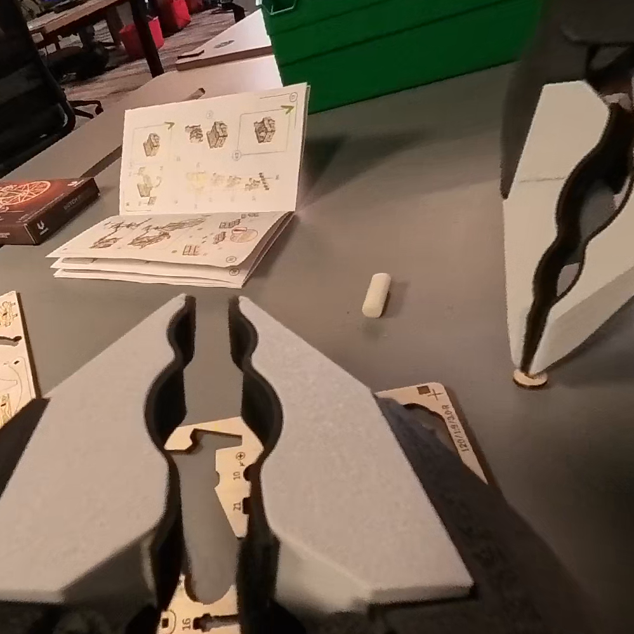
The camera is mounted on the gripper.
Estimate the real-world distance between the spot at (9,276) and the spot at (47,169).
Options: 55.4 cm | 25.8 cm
25.8 cm
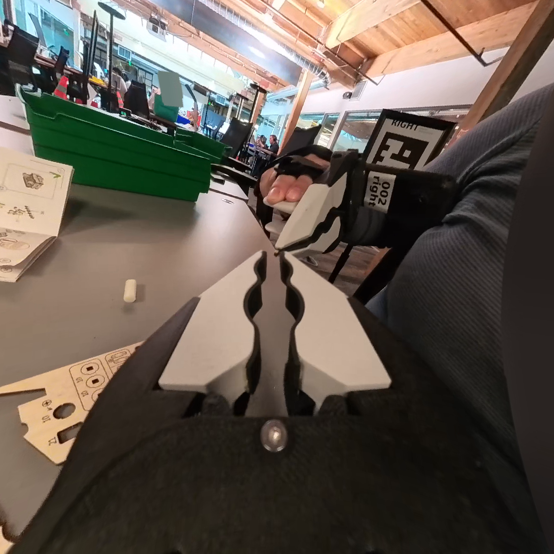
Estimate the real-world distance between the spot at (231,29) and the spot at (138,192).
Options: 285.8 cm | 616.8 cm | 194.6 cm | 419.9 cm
616.8 cm
